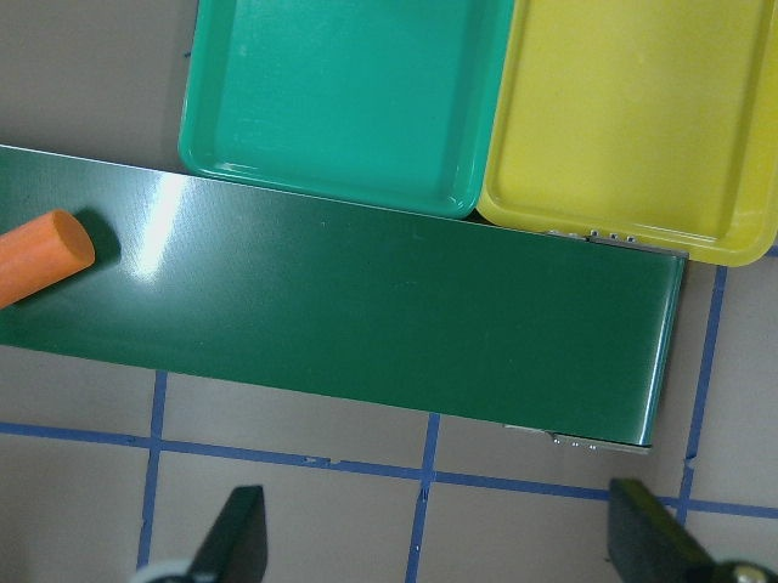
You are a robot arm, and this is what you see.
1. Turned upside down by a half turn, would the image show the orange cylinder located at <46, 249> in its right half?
yes
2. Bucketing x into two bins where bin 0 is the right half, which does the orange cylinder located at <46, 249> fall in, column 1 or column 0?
column 1
